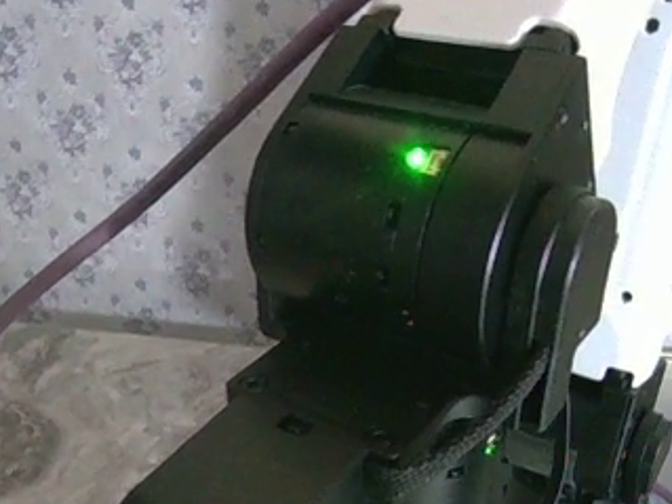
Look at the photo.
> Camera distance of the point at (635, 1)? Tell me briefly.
The distance between the lens and the point at (635, 1) is 24.0 centimetres.
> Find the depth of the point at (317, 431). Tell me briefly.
The camera is separated from the point at (317, 431) by 18.9 centimetres.
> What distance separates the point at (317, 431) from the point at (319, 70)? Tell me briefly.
The real-world distance between the point at (317, 431) and the point at (319, 70) is approximately 9.3 centimetres.
